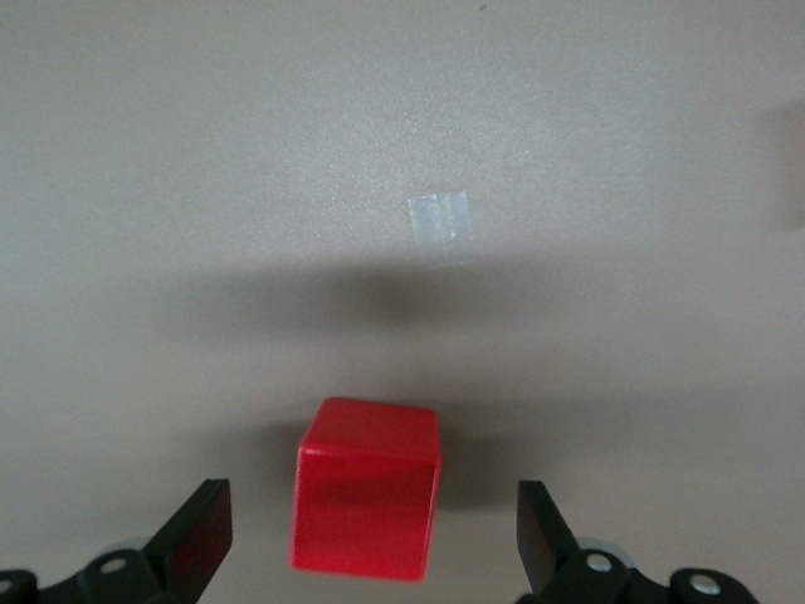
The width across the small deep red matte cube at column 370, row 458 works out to 5 centimeters.
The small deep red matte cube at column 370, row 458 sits 17 centimeters from the camera.
